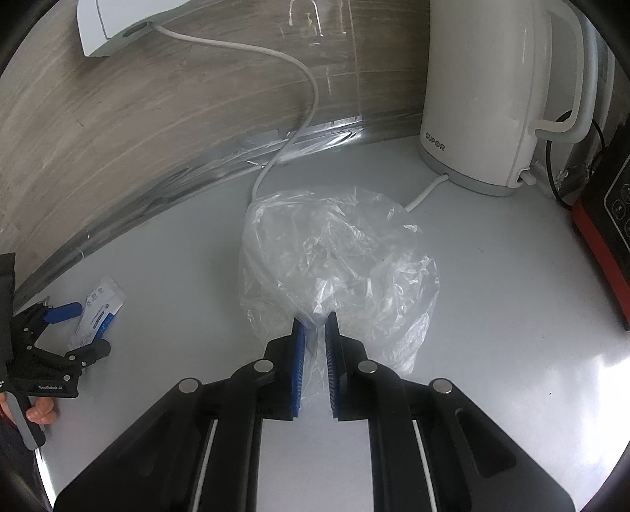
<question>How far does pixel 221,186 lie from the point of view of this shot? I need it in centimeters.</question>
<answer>27 cm</answer>
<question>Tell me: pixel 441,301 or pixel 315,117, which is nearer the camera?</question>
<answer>pixel 441,301</answer>
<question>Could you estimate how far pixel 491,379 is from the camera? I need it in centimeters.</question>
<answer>11 cm</answer>
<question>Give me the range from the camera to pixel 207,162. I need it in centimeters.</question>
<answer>26 cm</answer>
